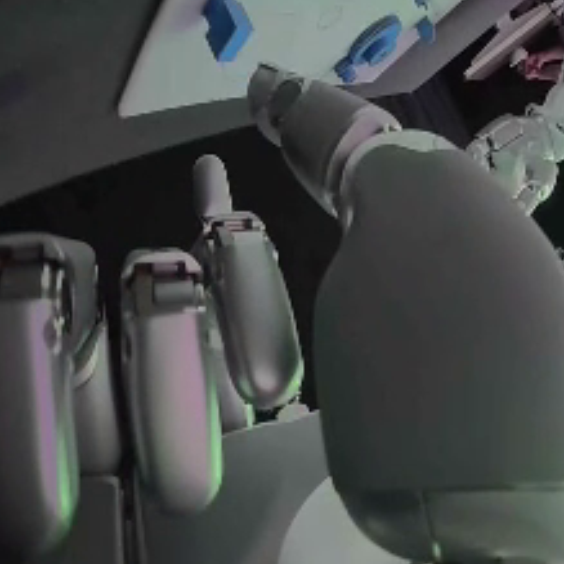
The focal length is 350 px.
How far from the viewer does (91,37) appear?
0.132 meters

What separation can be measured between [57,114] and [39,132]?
15mm

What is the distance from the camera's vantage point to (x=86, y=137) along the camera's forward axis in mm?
200

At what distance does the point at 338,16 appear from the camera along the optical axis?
0.768ft

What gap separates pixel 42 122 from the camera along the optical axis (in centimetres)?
15.9

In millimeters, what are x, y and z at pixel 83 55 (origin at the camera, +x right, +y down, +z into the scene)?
(-100, -85, 139)

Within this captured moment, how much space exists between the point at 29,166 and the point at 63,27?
9.8 centimetres

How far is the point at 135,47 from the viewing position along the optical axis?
0.157 m

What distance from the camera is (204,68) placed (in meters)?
0.201

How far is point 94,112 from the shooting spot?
0.601 feet

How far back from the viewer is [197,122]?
0.285 m

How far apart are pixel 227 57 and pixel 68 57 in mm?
79

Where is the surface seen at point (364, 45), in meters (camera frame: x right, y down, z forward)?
(0.077, -0.178, 0.287)

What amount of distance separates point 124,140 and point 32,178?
2.82 inches

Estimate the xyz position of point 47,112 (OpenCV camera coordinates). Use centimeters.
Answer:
(-13.0, -6.9, 15.5)

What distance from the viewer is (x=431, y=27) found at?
0.333 metres

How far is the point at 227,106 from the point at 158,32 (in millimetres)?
147
